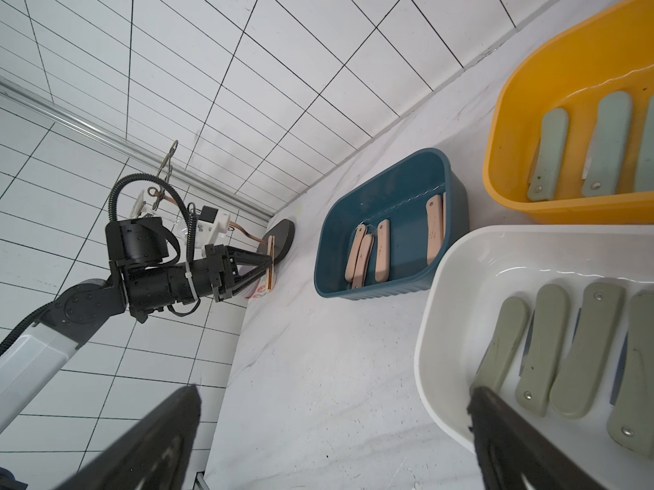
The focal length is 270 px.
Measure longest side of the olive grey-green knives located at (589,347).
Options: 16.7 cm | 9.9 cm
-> 9.9 cm
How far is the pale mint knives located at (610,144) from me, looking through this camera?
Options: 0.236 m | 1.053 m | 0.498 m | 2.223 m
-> 0.236 m
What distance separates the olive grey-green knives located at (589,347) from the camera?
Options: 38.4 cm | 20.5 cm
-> 20.5 cm
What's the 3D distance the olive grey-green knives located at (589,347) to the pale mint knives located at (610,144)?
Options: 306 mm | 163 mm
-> 163 mm
